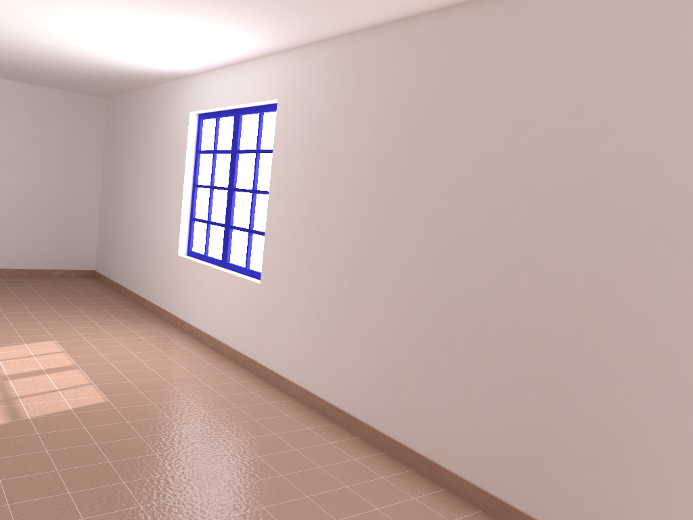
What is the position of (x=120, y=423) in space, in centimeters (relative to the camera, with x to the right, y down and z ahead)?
(-131, 95, 348)

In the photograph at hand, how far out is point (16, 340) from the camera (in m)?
4.95

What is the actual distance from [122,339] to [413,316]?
10.2 ft

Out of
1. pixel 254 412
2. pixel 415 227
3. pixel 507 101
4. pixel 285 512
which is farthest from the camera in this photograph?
pixel 254 412

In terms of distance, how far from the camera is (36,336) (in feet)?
16.8

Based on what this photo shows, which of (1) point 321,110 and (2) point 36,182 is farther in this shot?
(2) point 36,182

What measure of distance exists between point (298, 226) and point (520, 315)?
1981 millimetres

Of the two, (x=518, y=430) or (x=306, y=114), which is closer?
(x=518, y=430)

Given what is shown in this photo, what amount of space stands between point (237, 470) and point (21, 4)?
3376 mm

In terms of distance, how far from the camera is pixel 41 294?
6.93m

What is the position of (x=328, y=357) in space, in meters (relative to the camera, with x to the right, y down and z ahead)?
(-0.12, 0.64, 3.97)

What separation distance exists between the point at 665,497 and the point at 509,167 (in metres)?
1.52

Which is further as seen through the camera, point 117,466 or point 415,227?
point 415,227

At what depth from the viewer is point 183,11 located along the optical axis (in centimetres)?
379

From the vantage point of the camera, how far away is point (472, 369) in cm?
300

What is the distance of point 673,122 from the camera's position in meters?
2.26

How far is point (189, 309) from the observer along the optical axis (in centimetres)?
582

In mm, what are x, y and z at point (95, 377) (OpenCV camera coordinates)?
(-1772, 830, 4242)

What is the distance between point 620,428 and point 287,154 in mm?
2962

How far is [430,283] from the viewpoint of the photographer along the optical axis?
3.25m

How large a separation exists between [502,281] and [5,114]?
719cm

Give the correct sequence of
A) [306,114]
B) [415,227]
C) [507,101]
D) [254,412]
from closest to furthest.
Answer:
1. [507,101]
2. [415,227]
3. [254,412]
4. [306,114]

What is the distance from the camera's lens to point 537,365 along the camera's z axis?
106 inches
